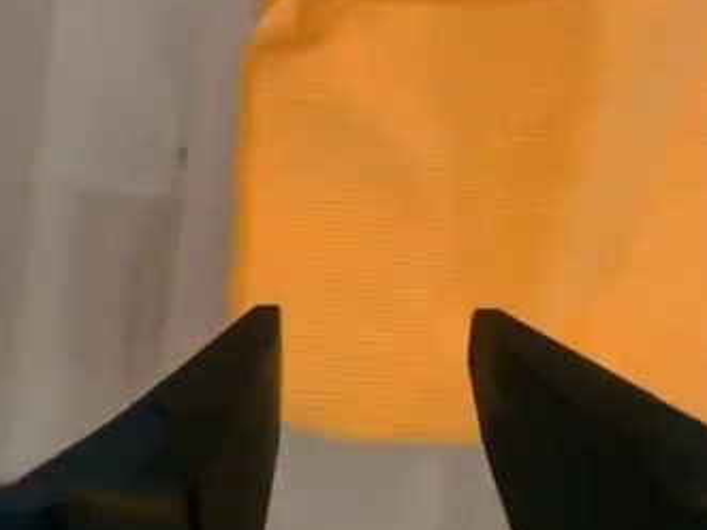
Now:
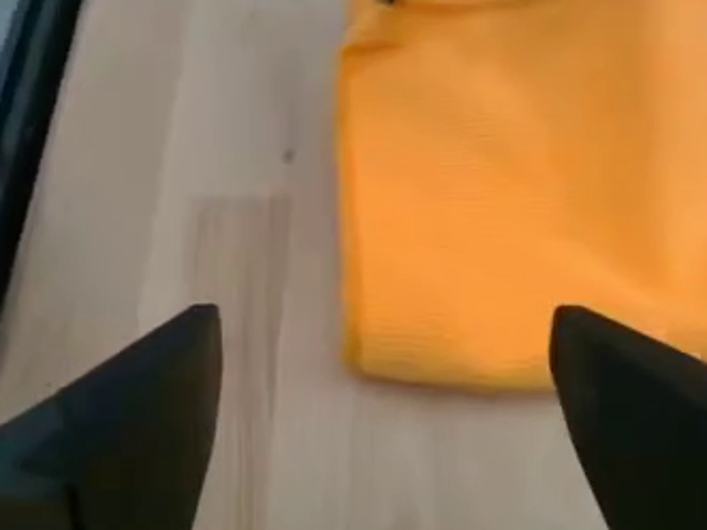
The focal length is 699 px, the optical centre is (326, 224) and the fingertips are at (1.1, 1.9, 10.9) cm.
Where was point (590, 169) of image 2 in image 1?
[497, 218]
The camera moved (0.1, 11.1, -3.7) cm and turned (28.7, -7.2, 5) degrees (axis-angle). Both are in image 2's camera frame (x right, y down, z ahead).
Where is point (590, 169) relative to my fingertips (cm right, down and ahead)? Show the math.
In image 1: (497, 218)
Lens distortion: small
With the camera's turn undone = (497, 218) rotated by (-28.7, 7.2, -5) degrees = (641, 584)
Shift in y = 584 − 169 = 415 px
Pixels from centre = 584 − 224 = 360 px
Depth = (focal length × move down − pixels from centre × move ahead) / shift = (699 × 11.1 − 360 × (-3.7)) / 415 = (7758.9 − (-1332)) / 415 = 9090.9 / 415 = 21.9 cm
Right of the camera = (x − centre x) × depth / focal length = (590 − 326) × 21.9 / 699 = 8.3 cm
Down from the camera = (y − centre y) × depth / focal length = (169 − 224) × 21.9 / 699 = -1.7 cm
Offset = (right, down, depth) − fingertips = (8.3, -1.7, 21.9) − (1.1, 1.9, 10.9) = (7.2, -3.6, 11.0) cm
Would the fingertips close on that exact spot? no
